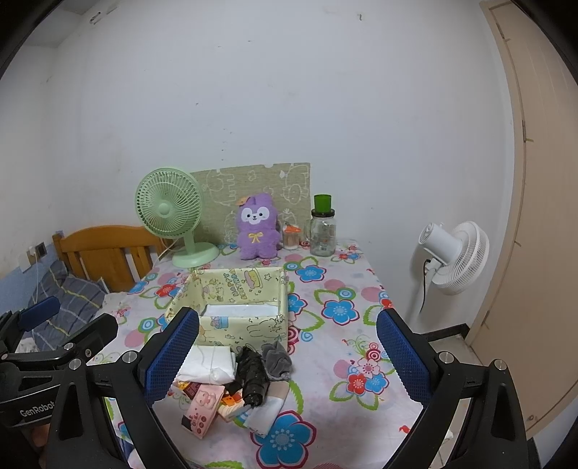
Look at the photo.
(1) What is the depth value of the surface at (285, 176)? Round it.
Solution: About 74 centimeters.
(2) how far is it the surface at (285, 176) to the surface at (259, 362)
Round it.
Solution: About 61 centimeters.
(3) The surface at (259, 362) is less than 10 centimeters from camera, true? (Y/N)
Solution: N.
